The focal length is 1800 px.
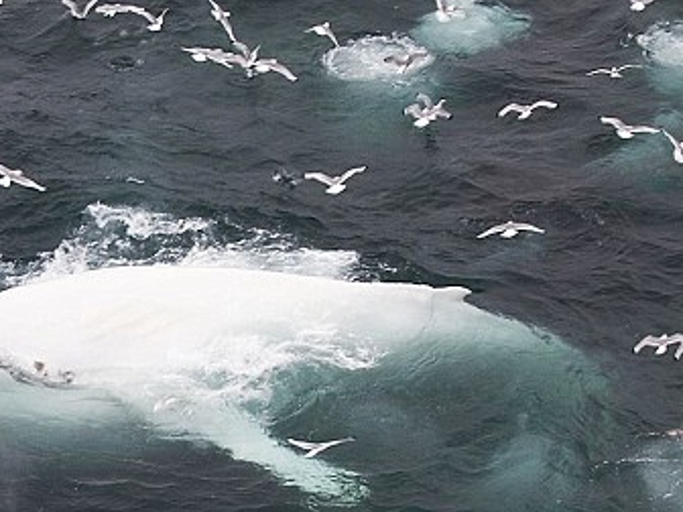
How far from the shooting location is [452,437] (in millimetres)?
73115

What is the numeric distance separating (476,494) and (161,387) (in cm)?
1364

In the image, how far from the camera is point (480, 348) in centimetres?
7689

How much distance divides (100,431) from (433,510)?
45.8 feet

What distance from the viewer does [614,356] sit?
255ft

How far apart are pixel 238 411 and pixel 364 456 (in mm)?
5524

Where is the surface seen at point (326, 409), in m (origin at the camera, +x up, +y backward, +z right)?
(-6.30, -74.05, -0.63)

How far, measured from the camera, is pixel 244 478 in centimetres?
7165

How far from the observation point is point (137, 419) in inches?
2886

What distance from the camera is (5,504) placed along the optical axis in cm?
7015

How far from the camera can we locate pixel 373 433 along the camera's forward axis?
7324 cm

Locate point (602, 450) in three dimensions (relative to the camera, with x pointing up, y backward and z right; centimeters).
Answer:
(-776, -7247, 1043)

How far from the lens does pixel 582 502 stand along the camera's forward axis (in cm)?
7010

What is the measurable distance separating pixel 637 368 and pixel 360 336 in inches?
468

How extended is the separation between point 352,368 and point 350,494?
252 inches

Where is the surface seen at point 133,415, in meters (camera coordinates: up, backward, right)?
(-6.52, -73.30, -8.50)

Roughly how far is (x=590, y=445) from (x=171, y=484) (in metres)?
16.8

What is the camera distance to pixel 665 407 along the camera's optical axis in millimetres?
74851
